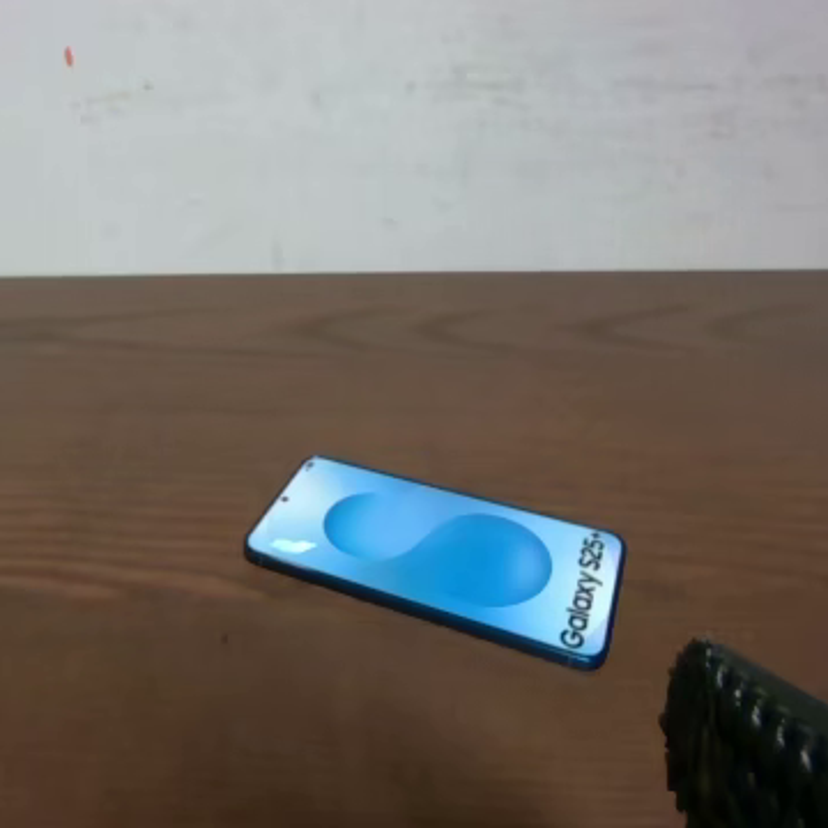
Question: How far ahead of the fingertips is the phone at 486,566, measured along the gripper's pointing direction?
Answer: 188 mm

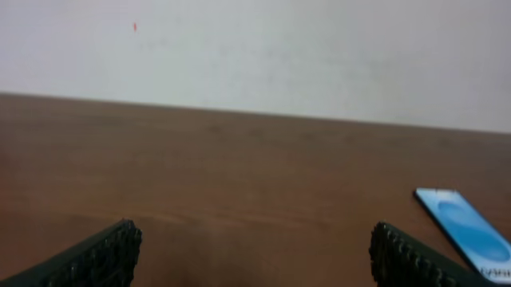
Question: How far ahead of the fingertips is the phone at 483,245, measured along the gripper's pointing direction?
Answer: 163 mm

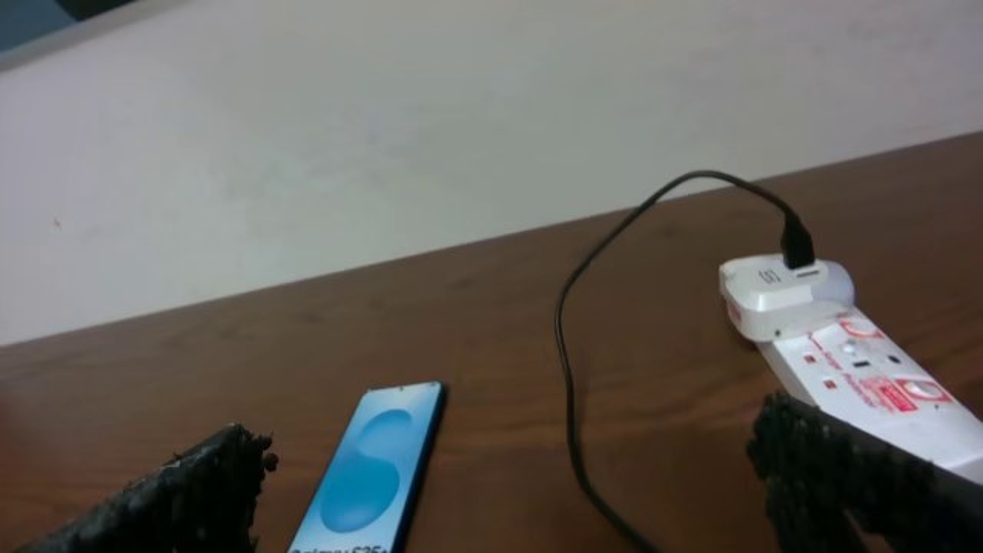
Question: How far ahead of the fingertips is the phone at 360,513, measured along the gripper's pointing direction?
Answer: 144 mm

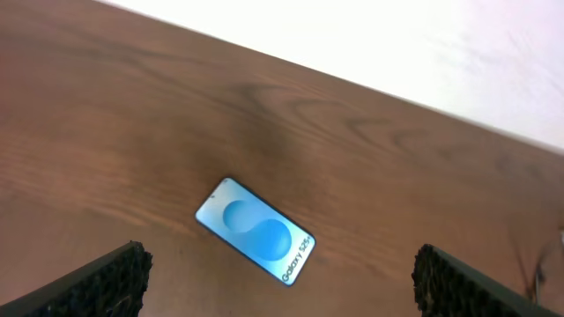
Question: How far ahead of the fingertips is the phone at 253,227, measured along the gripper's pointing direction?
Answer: 235 mm

